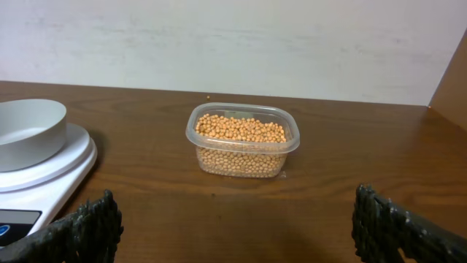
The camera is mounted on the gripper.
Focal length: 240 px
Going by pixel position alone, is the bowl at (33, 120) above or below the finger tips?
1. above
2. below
1
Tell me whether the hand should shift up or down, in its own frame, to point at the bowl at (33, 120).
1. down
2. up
1
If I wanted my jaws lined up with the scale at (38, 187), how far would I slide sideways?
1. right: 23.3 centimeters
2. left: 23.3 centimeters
2
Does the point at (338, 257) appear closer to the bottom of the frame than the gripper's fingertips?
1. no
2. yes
2
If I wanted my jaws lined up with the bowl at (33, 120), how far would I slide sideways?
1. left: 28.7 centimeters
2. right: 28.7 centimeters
1
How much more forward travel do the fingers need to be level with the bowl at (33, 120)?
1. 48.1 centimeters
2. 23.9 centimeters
2
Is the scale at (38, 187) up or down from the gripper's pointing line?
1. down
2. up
1
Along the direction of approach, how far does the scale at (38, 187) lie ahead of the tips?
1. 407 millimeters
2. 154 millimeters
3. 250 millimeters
2
